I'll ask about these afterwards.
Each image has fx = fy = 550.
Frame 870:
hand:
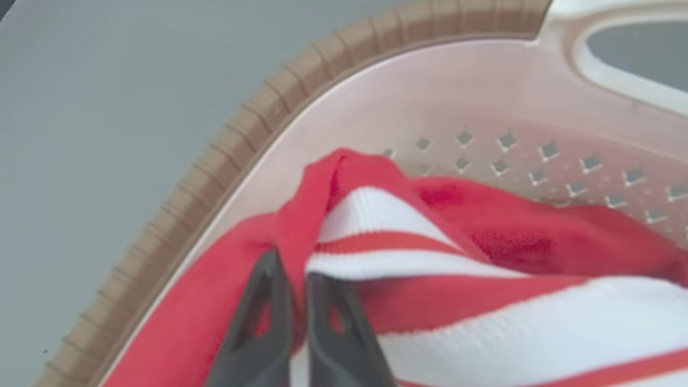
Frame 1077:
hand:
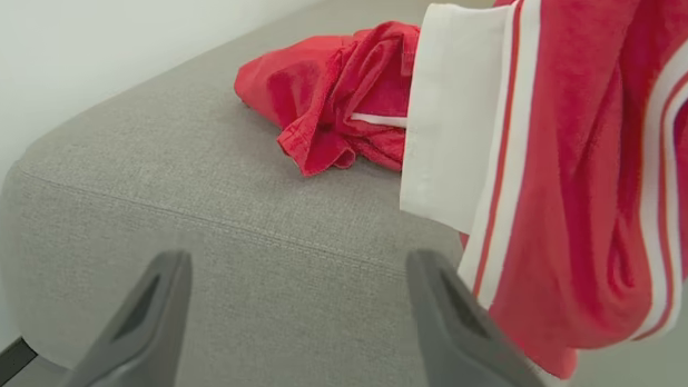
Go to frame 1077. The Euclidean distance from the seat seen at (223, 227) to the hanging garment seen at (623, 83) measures thirty-one centimetres.
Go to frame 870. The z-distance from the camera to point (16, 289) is thirty centimetres.
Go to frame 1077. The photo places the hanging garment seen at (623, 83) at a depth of twenty-three centimetres.
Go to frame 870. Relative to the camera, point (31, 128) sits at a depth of thirty-five centimetres.
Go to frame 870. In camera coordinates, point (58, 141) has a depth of thirty-four centimetres.
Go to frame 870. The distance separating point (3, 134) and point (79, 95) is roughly six centimetres.
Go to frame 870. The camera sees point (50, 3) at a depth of thirty-nine centimetres.
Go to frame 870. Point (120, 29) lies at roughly thirty-six centimetres from the camera.
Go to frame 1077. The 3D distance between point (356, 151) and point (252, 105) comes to eleven centimetres.
